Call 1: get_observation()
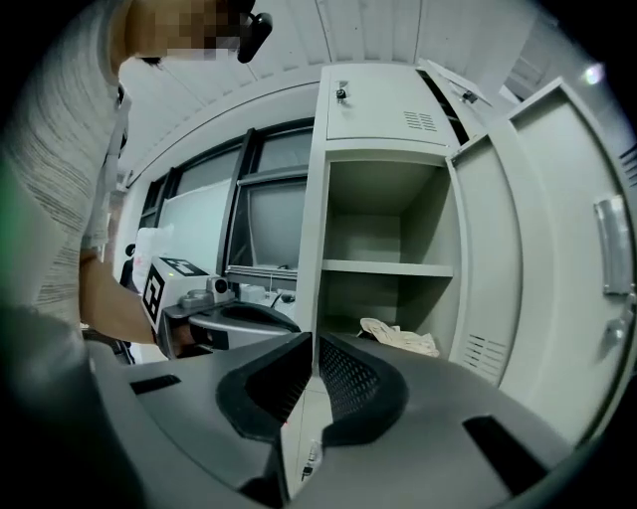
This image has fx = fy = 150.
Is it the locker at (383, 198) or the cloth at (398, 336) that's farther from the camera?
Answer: The locker
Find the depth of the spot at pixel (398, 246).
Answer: 58.3 cm
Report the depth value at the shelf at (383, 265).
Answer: 26.5 cm
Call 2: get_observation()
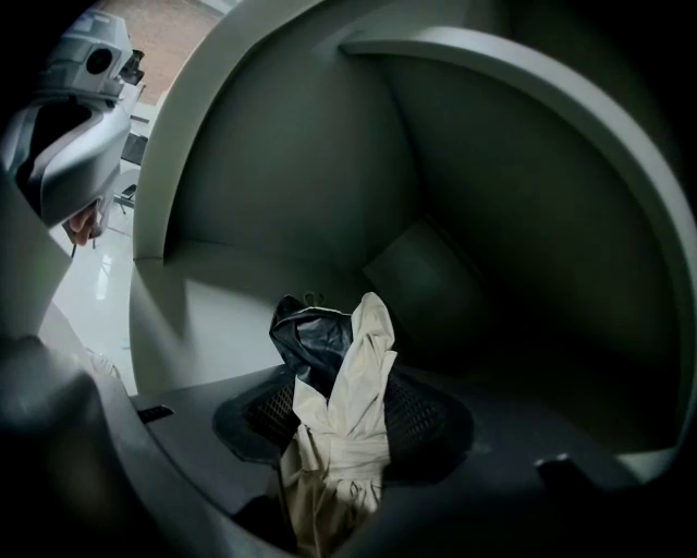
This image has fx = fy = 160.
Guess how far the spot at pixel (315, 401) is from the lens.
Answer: 7.9 cm
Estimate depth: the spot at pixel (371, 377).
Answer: 7.7 cm
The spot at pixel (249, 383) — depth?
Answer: 6.3 cm
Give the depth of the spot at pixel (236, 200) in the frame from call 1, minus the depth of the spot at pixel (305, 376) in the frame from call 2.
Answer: 106.5 cm
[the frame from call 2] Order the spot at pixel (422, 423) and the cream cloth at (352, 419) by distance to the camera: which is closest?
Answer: The spot at pixel (422, 423)
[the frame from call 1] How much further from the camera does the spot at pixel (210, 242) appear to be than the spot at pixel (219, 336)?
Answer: 115.9 cm
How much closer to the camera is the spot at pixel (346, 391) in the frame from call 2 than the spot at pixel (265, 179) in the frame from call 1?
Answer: 100.4 cm
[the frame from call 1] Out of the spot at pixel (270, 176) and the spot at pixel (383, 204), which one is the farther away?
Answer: The spot at pixel (270, 176)
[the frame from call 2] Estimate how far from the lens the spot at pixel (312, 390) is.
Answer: 8.1 cm
